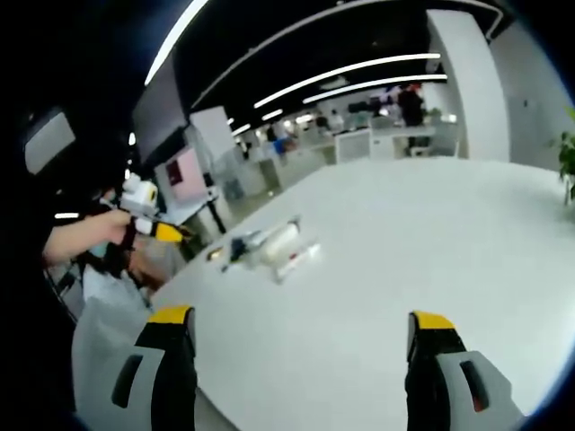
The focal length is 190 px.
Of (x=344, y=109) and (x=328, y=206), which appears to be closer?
(x=328, y=206)

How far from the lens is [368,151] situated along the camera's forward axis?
72.54 inches

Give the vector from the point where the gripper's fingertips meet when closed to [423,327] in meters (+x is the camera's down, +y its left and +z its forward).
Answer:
(-0.005, -0.050, -0.058)

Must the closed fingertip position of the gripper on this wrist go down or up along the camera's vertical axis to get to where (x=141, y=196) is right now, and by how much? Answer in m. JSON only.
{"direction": "up", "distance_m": 0.110}

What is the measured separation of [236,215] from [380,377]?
11.326 feet

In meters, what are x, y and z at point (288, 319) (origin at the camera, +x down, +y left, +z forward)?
(0.154, 0.016, 0.284)

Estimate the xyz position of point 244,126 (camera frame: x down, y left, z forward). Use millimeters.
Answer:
(-2970, 1633, 5057)

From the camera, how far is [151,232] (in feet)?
0.855

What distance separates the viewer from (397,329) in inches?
8.11

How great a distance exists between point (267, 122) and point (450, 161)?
5.436 metres

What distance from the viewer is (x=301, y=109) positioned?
476.7cm

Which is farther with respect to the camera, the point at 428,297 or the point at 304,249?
the point at 304,249

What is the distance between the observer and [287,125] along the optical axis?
4931 millimetres

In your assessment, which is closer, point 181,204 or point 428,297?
point 428,297

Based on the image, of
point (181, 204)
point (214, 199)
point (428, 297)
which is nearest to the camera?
point (428, 297)

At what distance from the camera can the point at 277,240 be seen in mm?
455

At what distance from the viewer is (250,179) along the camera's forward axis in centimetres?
388.1

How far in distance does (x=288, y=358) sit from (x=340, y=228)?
34.0 cm

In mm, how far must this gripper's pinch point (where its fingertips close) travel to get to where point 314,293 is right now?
204

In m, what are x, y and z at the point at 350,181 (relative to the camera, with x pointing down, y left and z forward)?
(-0.183, -0.223, 0.787)

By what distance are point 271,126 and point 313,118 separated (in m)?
1.202

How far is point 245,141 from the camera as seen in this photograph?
5.168 m

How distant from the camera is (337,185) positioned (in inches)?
31.40

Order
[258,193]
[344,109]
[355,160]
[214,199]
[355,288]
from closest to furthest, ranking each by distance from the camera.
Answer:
[355,288], [214,199], [355,160], [258,193], [344,109]

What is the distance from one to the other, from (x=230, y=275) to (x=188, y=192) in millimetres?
561

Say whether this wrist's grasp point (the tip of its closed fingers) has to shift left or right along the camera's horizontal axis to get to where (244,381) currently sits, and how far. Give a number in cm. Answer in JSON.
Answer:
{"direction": "left", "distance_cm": 8.8}

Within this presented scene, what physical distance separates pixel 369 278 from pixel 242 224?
54.9 centimetres
